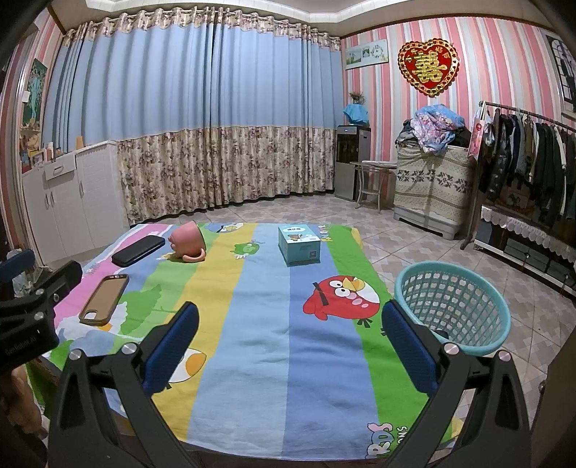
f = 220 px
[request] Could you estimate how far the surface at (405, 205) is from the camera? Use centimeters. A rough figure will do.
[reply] That's 205 centimeters.
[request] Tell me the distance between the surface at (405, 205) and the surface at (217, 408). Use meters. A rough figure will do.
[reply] Around 2.33 meters, point to point.
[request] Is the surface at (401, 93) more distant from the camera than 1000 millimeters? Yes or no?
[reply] Yes.
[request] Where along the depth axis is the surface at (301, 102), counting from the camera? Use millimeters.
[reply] It's 2590 millimeters away.
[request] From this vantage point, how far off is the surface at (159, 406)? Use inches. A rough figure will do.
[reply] Close to 6 inches.
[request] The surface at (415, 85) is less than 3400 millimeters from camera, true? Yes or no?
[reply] Yes.
